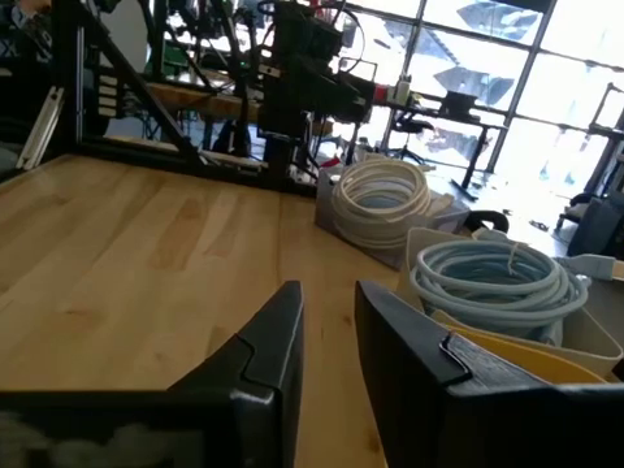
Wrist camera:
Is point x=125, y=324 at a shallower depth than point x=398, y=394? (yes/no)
No

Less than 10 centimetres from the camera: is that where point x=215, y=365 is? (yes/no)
Yes

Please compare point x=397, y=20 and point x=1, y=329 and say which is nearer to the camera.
point x=1, y=329

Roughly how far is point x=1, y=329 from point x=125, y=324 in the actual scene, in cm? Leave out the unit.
8.7

